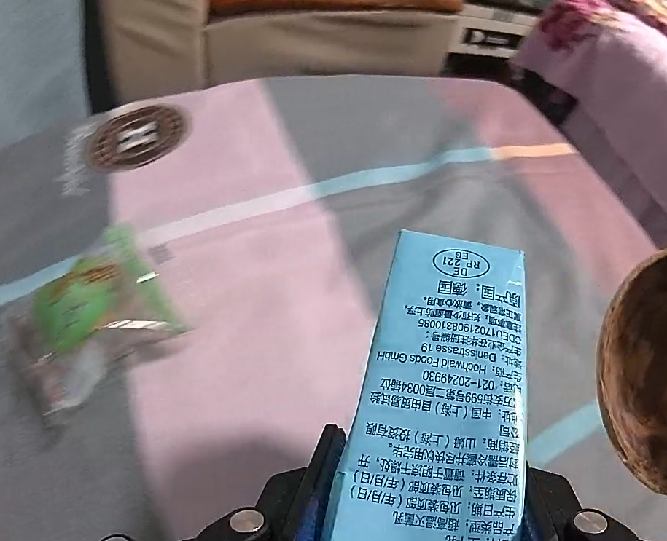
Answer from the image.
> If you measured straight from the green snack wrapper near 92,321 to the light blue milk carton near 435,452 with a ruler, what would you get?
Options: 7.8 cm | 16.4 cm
16.4 cm
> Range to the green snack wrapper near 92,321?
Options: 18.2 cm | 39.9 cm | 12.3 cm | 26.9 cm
18.2 cm
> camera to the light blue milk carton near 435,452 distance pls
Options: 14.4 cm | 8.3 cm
8.3 cm
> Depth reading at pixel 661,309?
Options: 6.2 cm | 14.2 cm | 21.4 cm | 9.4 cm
14.2 cm
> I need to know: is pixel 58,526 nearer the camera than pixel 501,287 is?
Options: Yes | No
No
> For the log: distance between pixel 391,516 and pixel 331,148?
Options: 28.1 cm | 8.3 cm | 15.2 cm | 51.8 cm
28.1 cm
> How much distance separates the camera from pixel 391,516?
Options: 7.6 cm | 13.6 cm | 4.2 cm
7.6 cm
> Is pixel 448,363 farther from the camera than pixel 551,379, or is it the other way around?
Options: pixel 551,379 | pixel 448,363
pixel 551,379
